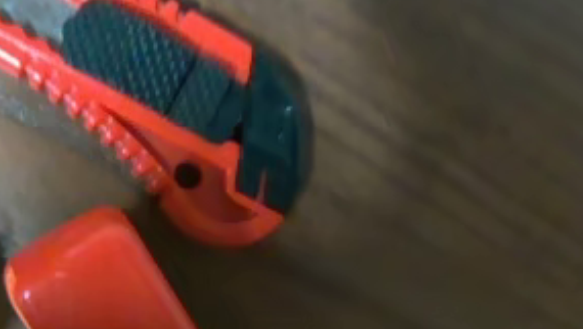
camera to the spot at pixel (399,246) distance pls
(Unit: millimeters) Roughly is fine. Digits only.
146
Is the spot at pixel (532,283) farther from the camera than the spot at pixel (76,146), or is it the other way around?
spot at pixel (532,283)
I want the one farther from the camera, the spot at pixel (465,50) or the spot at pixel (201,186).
spot at pixel (465,50)
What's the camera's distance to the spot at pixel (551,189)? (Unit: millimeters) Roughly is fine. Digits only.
158
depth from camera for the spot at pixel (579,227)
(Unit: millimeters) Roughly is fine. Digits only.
160
